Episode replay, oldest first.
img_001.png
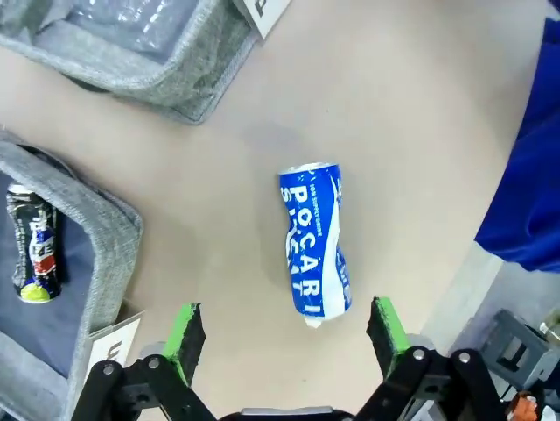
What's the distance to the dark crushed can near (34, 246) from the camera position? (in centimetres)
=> Somewhere near 21.9 centimeters.
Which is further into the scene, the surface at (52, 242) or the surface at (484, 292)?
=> The surface at (484, 292), I'd say.
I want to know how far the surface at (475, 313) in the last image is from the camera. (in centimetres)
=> About 129.1 centimeters from the camera.
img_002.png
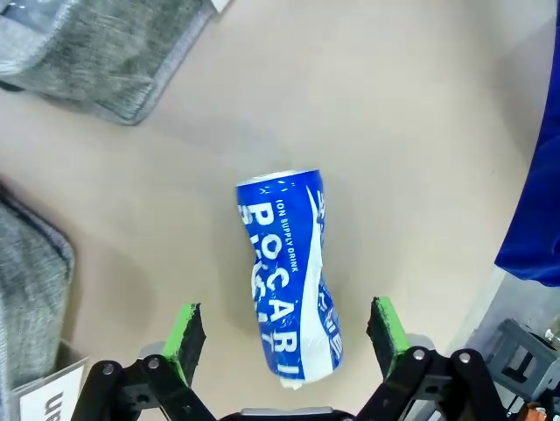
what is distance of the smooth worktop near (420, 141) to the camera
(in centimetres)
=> 21.8 centimeters, roughly.
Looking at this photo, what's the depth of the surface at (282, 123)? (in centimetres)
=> That's 20.5 centimeters.
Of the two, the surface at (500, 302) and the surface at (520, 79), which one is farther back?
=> Probably the surface at (500, 302).
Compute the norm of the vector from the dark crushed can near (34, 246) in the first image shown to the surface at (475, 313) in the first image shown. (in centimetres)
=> Looks like 164.8 centimeters.
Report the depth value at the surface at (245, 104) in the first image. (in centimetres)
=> Depth: 26.5 centimeters.
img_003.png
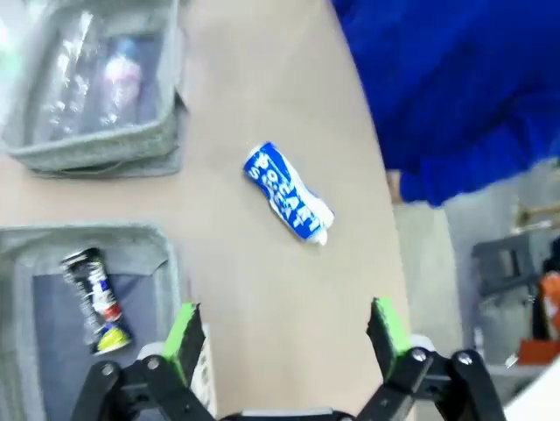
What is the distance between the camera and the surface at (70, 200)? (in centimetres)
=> 34.0 centimeters from the camera.
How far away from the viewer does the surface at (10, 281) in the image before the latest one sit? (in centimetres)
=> Around 12.2 centimeters.
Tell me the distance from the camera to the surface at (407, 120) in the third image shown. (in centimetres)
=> Depth: 51.5 centimeters.
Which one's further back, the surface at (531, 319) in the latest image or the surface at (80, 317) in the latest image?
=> The more distant is the surface at (531, 319) in the latest image.
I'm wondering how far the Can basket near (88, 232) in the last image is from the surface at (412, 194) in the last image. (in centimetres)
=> Approximately 56.2 centimeters.
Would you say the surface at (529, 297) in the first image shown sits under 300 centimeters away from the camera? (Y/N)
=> Y
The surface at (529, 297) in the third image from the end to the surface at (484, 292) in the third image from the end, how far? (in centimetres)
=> That's roughly 40.9 centimeters.
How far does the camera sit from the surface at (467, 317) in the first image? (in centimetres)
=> Estimated at 129.0 centimeters.
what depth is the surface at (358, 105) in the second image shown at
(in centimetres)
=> Roughly 20.9 centimeters from the viewpoint.
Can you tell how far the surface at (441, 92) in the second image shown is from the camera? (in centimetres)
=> About 21.5 centimeters.
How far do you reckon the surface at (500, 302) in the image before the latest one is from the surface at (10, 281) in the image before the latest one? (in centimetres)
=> 166.7 centimeters or so.
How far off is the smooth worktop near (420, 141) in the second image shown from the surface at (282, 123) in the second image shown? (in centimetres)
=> ~10.5 centimeters
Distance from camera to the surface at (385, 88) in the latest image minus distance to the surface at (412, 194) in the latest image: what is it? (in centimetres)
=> Depth difference is -8.9 centimeters.
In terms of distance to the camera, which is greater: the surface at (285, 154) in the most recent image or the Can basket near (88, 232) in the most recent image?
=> The surface at (285, 154) in the most recent image is farther.
